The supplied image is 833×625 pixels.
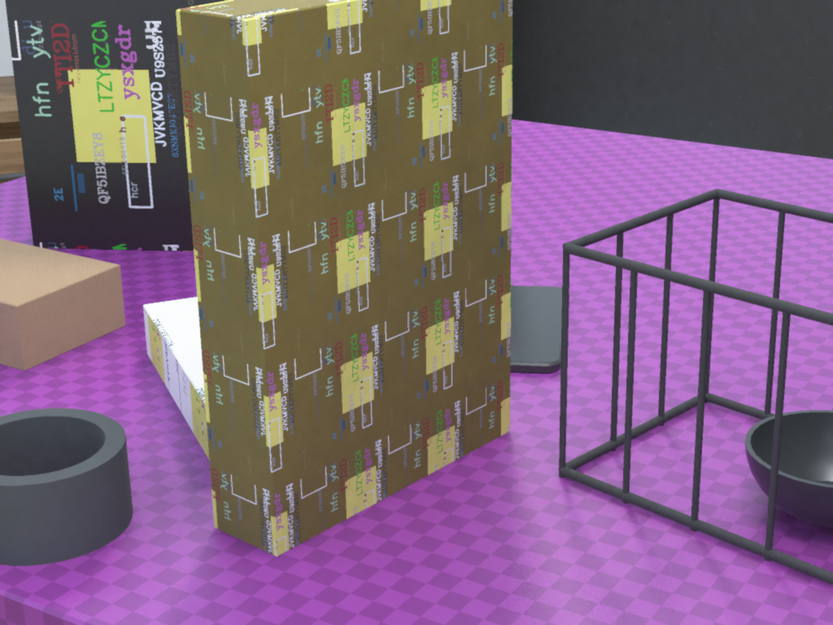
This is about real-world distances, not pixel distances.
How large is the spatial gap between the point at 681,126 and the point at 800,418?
195.1 centimetres

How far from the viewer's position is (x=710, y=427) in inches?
36.74

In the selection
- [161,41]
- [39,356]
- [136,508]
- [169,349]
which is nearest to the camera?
[136,508]

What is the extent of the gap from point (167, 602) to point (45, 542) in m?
0.083

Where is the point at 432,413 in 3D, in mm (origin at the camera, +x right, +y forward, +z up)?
(9, 866, -60)

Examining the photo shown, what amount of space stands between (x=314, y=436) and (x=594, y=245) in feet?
1.803

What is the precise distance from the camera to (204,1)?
1.206 m

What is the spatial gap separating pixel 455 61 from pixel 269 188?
0.148 meters

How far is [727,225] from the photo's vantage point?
1.332 meters

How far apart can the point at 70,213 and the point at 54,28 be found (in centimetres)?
16.2

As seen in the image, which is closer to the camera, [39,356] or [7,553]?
[7,553]

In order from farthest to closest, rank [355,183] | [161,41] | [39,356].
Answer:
[161,41]
[39,356]
[355,183]

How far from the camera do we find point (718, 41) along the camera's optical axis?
8.723 ft

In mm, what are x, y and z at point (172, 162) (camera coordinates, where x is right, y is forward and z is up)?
(-209, 1259, 128)

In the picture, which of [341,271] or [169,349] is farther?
[169,349]

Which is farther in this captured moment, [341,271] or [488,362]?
[488,362]

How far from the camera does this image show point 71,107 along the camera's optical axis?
4.107ft

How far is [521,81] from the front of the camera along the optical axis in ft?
9.527

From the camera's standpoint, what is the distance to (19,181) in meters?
1.511

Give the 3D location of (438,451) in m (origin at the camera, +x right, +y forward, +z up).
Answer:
(0.013, 0.879, -0.083)

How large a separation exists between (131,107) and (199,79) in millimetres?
543

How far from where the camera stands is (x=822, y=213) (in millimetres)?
868

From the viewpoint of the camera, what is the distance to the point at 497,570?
77.4 cm
